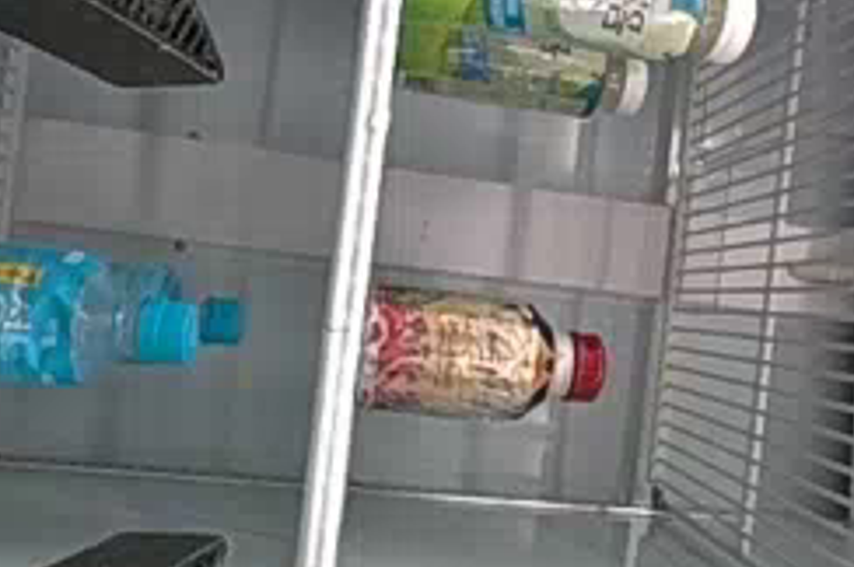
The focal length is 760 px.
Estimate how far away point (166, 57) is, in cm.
16.4
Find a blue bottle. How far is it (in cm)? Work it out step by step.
Position in the image: (19, 313)
Opposite edges: (23, 384), (39, 245)
Apparent size = √((39 − 23)² + (384 − 245)²) = 140 px
Actual size ≈ 6.3 cm
Depth = focal length × actual size ÷ apparent size = 760 × 6.3 ÷ 140 = 34.2 cm
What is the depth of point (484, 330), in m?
0.380
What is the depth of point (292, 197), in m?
0.641
